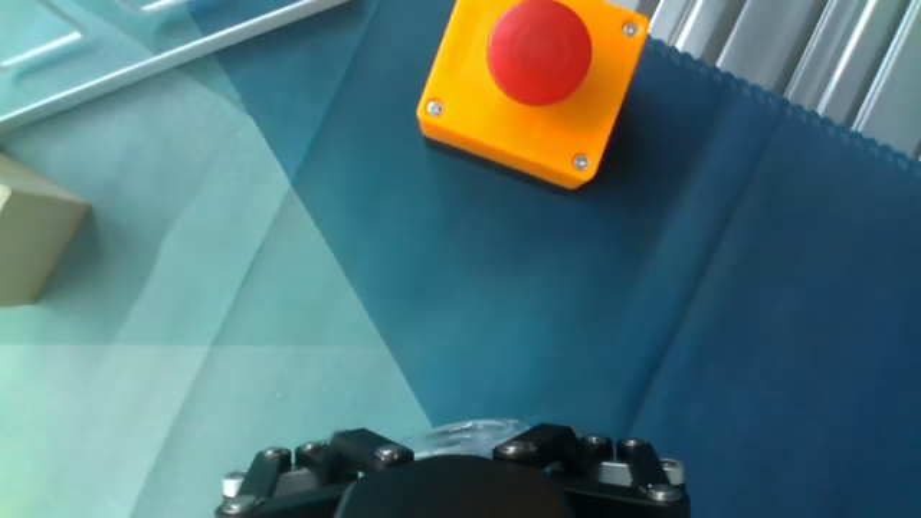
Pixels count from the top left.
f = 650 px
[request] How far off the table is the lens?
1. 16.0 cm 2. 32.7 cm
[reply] 2
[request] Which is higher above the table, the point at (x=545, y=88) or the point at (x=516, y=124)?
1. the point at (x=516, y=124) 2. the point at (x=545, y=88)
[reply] 2
